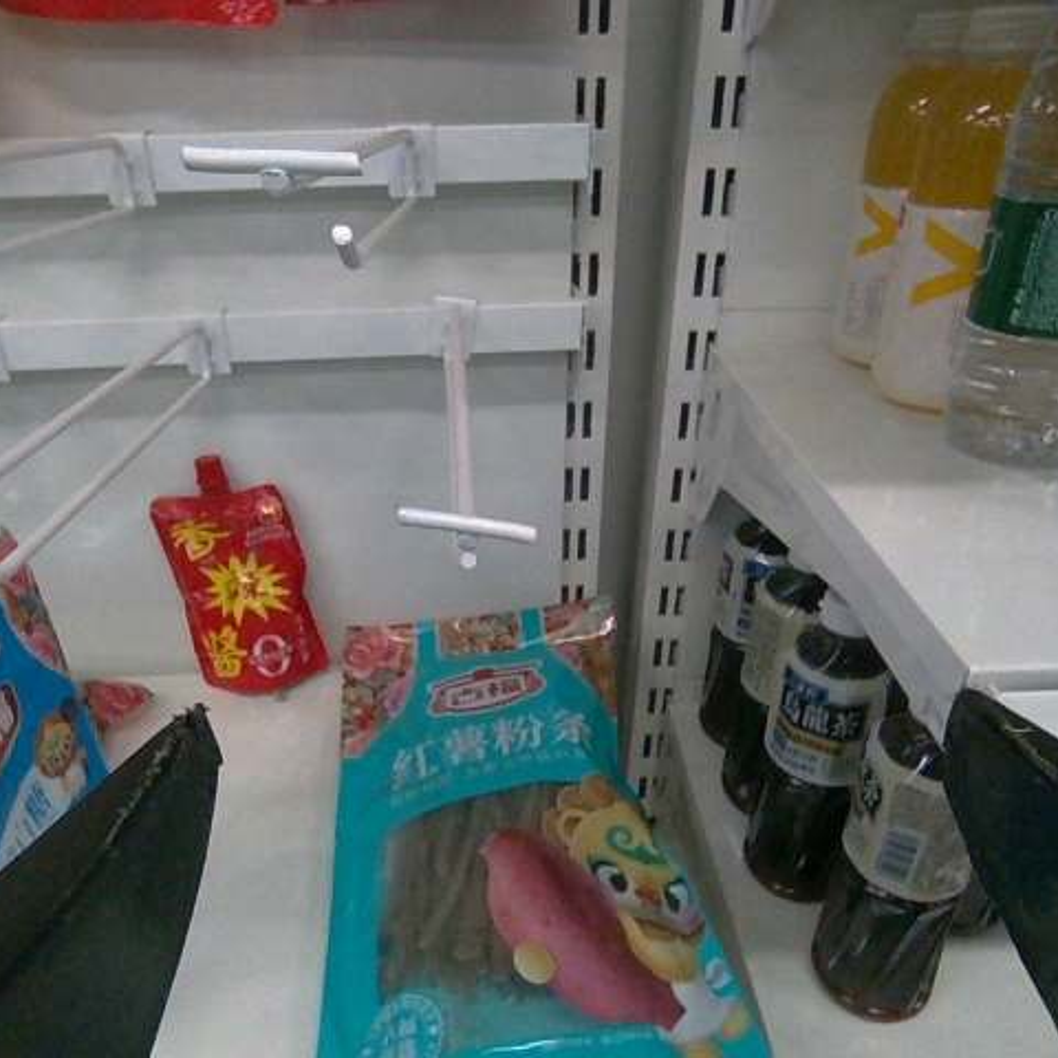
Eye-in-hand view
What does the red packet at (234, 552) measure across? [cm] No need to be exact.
9 centimeters.
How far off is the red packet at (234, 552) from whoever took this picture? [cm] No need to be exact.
61 centimeters.
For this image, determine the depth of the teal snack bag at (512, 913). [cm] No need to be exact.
42 centimeters.
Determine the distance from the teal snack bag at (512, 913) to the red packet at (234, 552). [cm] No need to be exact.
31 centimeters.
